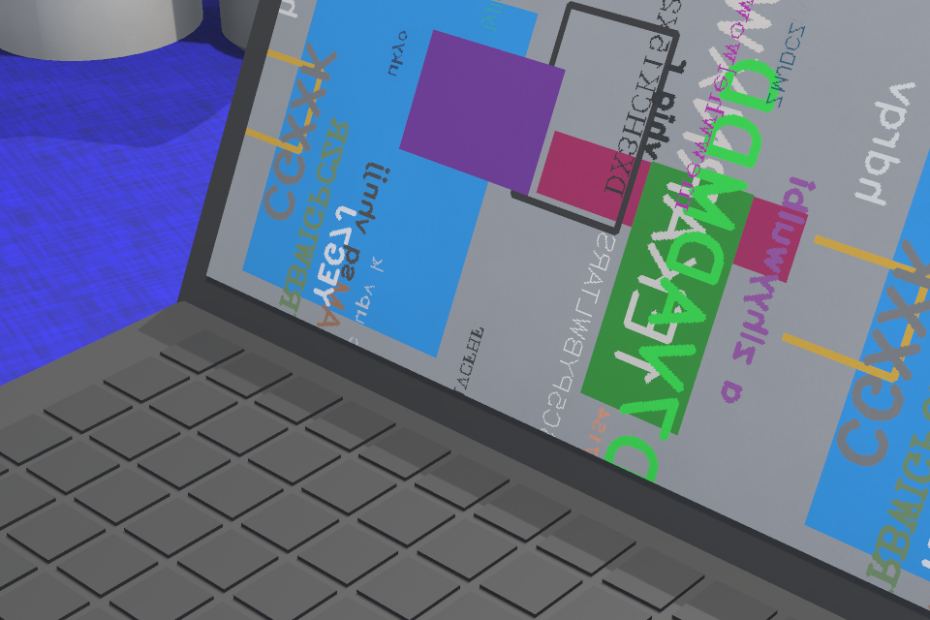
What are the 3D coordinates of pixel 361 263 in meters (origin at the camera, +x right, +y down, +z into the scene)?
(-0.027, -0.012, 0.477)

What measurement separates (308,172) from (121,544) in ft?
0.404

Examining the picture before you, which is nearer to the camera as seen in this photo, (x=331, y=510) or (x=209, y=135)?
(x=331, y=510)

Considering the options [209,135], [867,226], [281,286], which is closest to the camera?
[867,226]

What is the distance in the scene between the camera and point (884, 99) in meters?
0.389

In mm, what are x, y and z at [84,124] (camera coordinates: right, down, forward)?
(-138, -67, 663)

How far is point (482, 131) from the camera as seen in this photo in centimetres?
45.5

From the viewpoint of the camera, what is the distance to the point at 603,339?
43.0cm

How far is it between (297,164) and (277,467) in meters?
0.093

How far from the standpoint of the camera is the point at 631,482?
423mm

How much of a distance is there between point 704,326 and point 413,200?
9.3cm

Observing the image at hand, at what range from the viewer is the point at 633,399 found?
1.389 feet

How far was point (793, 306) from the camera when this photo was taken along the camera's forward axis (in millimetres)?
399

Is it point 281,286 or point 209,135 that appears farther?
point 209,135

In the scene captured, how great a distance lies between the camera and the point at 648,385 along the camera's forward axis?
42.1cm

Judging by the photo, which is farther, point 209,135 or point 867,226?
point 209,135

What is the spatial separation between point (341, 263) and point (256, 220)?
0.034 meters

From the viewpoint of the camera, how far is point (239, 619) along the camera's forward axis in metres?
0.391

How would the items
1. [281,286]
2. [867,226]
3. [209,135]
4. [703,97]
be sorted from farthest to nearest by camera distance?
[209,135]
[281,286]
[703,97]
[867,226]

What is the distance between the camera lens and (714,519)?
40.9 cm

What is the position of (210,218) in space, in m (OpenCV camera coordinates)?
(-0.071, -0.026, 0.514)

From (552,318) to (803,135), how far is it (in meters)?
0.077

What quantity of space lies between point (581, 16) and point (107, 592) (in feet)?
0.571
